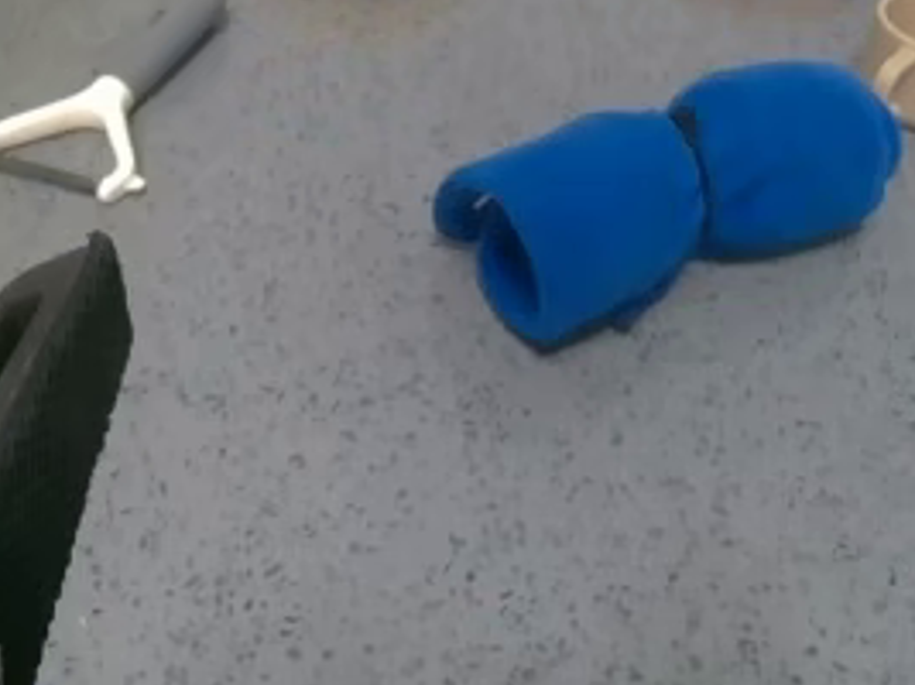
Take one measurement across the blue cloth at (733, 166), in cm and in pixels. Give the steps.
Physical size ~ 15.5 cm
Endpoints: (481, 272), (883, 104)
Size in pixels = sqrt((883 - 481)**2 + (272 - 104)**2) = 436 px
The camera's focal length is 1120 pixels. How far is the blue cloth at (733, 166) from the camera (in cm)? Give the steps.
Depth = focal length * physical size / size in pixels = 1120 * 15.5 / 436 = 39.8 cm
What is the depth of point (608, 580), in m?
0.302
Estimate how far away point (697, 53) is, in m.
0.497
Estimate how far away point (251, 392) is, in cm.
34.6
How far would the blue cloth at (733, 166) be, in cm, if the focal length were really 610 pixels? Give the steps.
Depth = focal length * physical size / size in pixels = 610 * 15.5 / 436 = 21.7 cm
